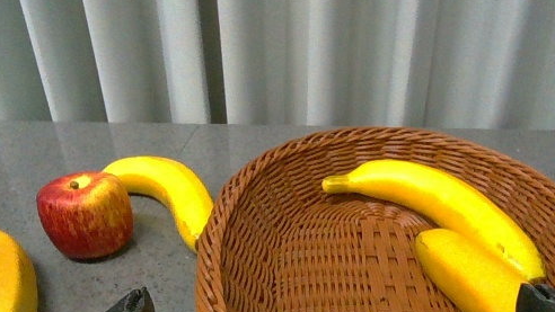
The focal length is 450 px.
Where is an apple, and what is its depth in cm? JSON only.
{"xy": [85, 207], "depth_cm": 34.6}
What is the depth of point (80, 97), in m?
0.661
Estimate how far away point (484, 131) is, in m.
0.631
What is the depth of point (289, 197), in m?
0.402
